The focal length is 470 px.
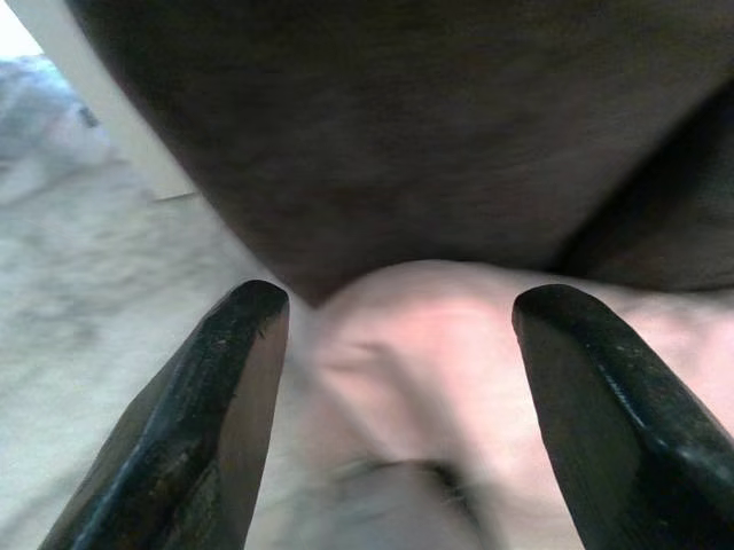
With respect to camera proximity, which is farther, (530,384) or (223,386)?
(530,384)

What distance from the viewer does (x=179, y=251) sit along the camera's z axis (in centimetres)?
56.1

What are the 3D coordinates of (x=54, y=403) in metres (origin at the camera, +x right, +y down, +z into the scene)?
(-0.347, 0.144, 0.502)

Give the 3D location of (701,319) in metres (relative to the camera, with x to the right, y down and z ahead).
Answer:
(0.158, 0.022, 0.221)

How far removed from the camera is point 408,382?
0.185 metres

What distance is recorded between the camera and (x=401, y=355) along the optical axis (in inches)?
6.96

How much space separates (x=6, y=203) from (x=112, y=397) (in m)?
0.304

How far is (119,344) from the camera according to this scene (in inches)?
20.59

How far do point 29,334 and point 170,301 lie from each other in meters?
0.165

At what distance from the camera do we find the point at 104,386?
19.95 inches

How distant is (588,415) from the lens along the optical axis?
6.9 cm

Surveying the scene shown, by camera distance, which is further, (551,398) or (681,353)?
(681,353)

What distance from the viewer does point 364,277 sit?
0.749 ft

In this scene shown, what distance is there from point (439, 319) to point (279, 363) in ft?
0.355

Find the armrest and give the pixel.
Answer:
[401, 127]

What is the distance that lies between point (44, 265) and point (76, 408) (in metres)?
0.184

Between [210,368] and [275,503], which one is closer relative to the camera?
[210,368]

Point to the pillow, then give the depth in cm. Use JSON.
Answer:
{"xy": [446, 377], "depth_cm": 18.0}

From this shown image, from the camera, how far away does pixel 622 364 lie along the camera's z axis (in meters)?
0.066
